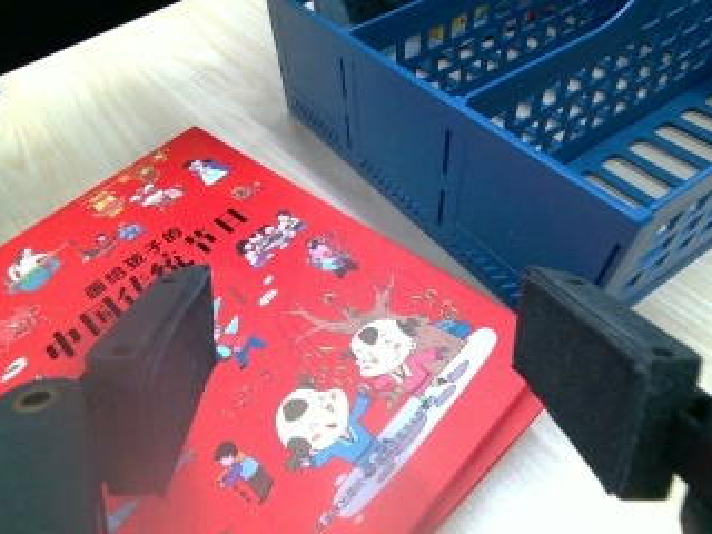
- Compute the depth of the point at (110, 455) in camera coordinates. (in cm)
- 6.7 cm
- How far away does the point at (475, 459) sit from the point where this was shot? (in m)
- 0.178 m
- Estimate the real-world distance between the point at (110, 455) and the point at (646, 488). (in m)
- 0.079 m
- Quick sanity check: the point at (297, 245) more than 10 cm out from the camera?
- yes
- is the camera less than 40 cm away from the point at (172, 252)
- yes
